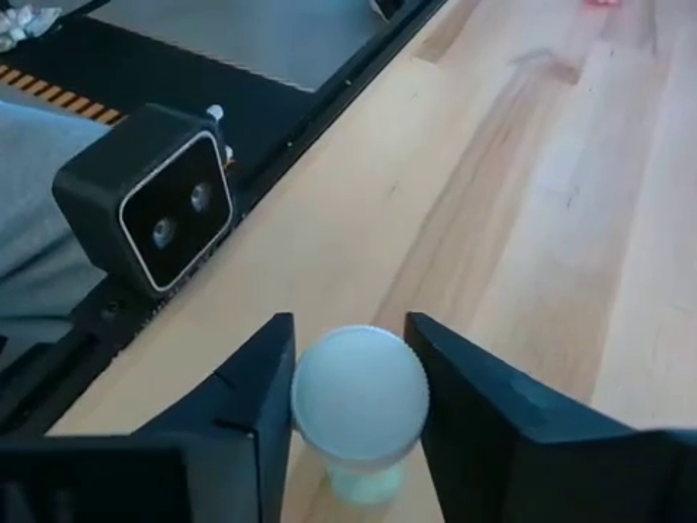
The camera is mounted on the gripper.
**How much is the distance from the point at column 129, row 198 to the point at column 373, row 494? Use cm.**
10.6 cm

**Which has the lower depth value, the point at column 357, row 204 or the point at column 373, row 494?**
the point at column 373, row 494

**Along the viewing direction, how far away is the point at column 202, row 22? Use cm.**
157.7 cm

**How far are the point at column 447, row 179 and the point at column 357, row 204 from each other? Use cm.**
4.5 cm

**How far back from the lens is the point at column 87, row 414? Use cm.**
13.8 cm

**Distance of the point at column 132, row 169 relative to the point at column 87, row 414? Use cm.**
7.5 cm

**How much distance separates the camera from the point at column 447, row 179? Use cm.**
21.4 cm

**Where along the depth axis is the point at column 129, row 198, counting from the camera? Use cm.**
12.6 cm

